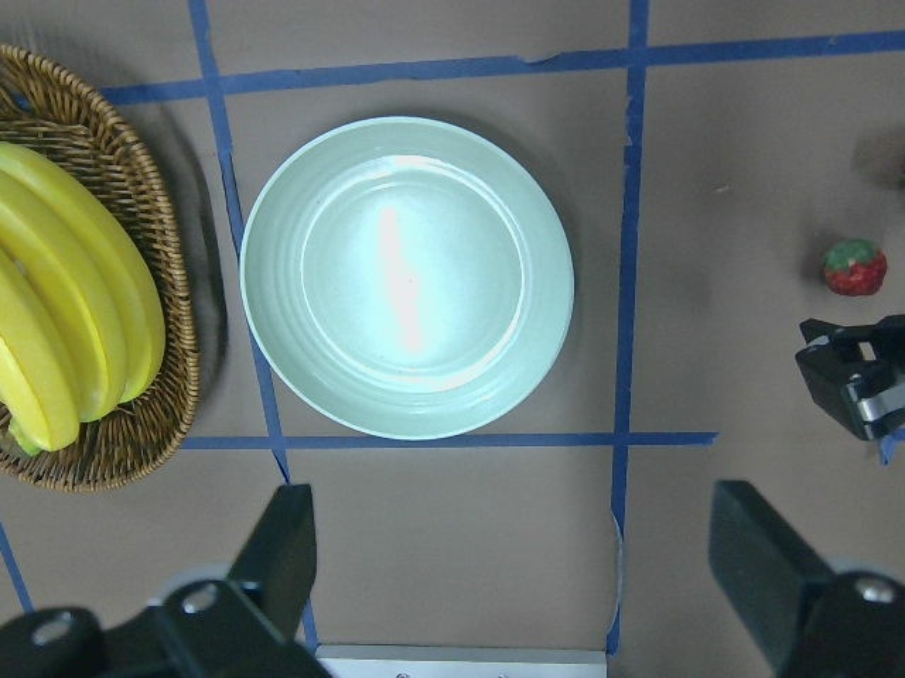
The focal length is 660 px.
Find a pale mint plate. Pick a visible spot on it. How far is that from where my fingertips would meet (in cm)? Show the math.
Where the fingertips would meet: at (510, 497), depth ≈ 15.9 cm
Pale mint plate: at (406, 262), depth ≈ 40.0 cm
Forward = object depth − fingertip depth = 40.0 − 15.9 = 24.1 cm
Right of the fingertips ≈ -4.6 cm
Down from the fingertips ≈ -8.4 cm
Total distance = √(forward² + right² + down²) = √(24.1² + (-4.6)² + (-8.4)²) = 25.9 cm
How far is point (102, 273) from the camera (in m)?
0.373
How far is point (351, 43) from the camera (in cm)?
36.2
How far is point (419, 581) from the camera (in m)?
0.502
